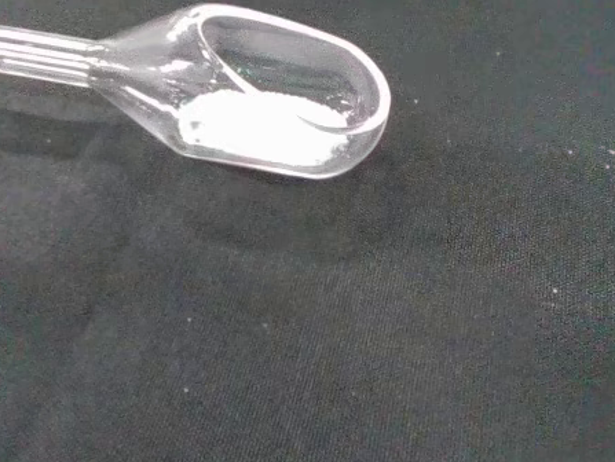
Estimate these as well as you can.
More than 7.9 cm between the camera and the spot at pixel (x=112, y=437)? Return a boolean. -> true
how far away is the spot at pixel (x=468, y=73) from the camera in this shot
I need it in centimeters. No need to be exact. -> 23
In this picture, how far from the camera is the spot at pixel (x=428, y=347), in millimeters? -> 174
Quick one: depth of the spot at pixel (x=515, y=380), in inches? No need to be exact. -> 7
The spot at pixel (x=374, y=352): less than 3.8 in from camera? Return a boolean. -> false
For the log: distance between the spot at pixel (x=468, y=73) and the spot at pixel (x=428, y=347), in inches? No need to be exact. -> 4
